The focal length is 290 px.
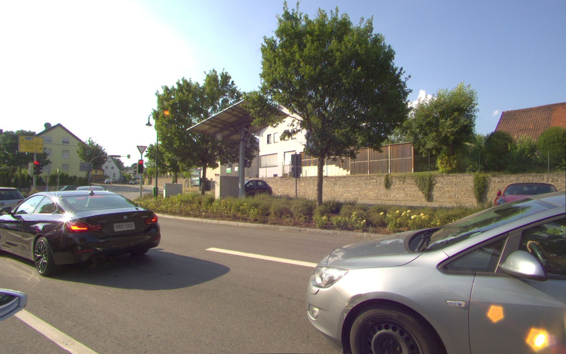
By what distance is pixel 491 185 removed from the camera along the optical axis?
18179mm

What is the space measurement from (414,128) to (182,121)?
15577 mm

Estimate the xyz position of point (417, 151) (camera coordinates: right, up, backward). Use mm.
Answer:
(11608, 2599, -25047)

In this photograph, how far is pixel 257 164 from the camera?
59015 mm

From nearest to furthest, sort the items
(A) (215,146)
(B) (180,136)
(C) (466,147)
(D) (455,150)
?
1. (B) (180,136)
2. (A) (215,146)
3. (D) (455,150)
4. (C) (466,147)

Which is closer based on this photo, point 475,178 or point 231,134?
point 231,134

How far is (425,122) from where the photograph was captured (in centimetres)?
1979

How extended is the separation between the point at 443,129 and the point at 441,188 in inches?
160

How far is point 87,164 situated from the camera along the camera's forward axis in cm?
4992

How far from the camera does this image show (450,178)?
1994cm

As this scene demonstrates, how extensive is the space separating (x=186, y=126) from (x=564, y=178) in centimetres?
2138

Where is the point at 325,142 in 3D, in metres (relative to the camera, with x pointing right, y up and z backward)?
(1.50, 1.40, -10.44)

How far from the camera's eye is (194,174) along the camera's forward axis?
50.5 metres

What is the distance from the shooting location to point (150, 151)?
28.9 m

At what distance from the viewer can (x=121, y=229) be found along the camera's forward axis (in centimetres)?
512

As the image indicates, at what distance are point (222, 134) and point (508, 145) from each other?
18.2 meters

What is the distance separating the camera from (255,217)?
1064 cm

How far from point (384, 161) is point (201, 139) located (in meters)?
16.0

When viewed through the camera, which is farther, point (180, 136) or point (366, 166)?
point (366, 166)

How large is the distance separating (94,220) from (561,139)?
2291 cm

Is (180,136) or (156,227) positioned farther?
(180,136)

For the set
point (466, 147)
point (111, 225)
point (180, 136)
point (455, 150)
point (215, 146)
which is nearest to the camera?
point (111, 225)

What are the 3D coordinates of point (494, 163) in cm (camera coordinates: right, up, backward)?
(1392, 118, -1910)
